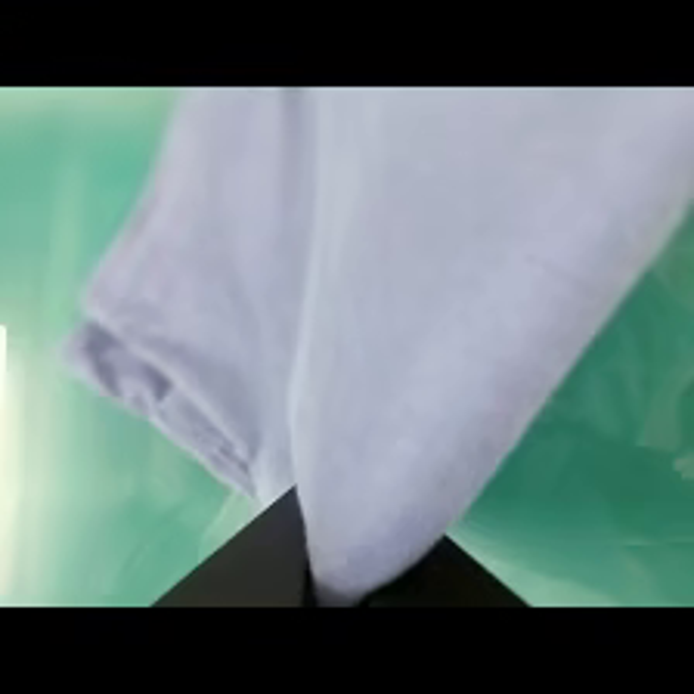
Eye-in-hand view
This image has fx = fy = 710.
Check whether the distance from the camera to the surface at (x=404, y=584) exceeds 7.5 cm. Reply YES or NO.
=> YES.
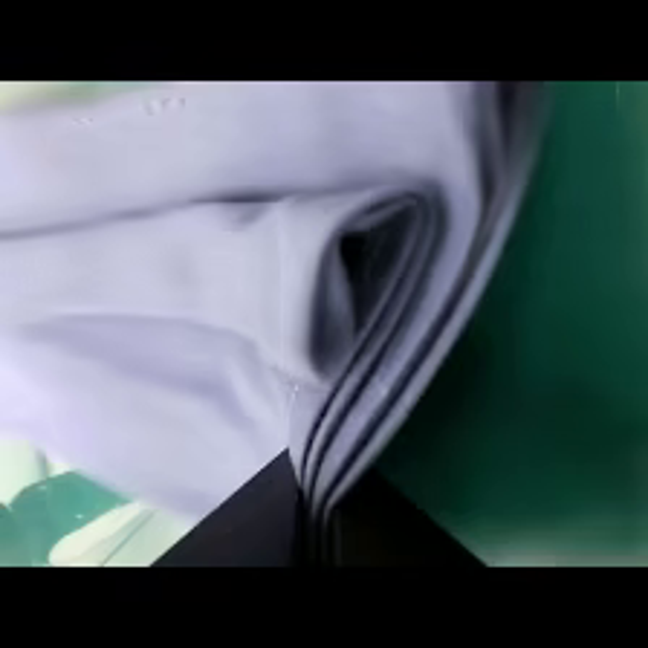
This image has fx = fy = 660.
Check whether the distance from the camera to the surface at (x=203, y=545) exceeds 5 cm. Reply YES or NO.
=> YES.
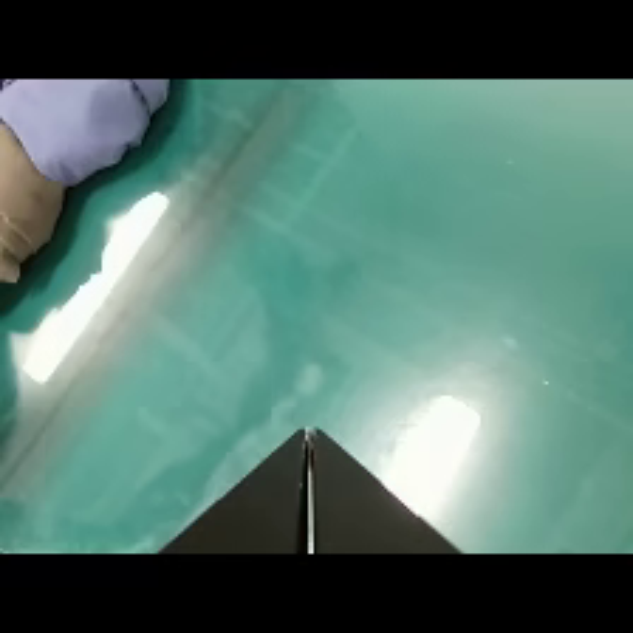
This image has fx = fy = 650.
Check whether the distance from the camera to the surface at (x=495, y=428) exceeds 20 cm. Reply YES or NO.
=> YES.
